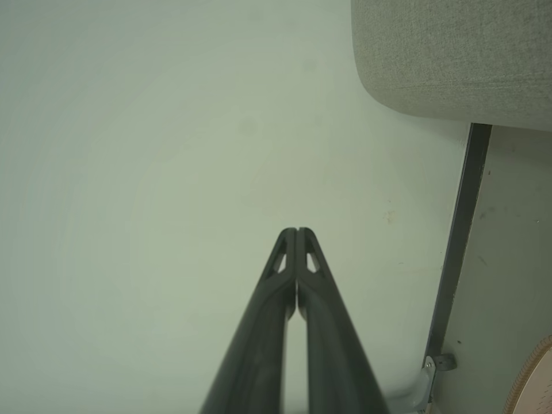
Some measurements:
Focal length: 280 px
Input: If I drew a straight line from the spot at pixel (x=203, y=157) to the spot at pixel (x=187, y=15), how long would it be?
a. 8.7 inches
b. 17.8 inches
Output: a
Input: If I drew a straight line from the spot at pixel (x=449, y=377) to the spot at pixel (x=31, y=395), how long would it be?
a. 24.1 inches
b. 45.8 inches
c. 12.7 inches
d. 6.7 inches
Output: b
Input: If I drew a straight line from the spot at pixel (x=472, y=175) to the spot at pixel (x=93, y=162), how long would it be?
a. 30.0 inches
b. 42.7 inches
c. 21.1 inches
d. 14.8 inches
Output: a
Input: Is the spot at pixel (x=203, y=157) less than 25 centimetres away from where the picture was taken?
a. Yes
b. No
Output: b
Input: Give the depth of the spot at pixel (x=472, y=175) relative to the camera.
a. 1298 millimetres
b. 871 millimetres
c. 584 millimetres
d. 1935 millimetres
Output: c
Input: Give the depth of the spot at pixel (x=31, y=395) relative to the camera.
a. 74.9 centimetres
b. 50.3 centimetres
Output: a
